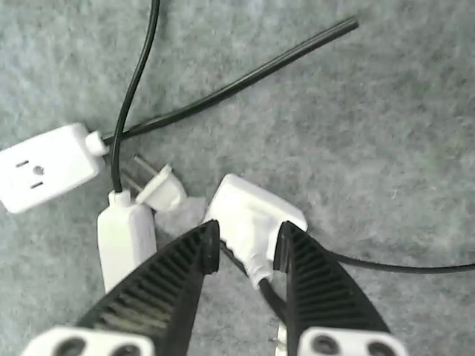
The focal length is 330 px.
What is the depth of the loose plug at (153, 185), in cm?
17.8
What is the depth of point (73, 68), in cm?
16.6
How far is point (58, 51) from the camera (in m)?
0.16
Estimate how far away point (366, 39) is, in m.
0.16
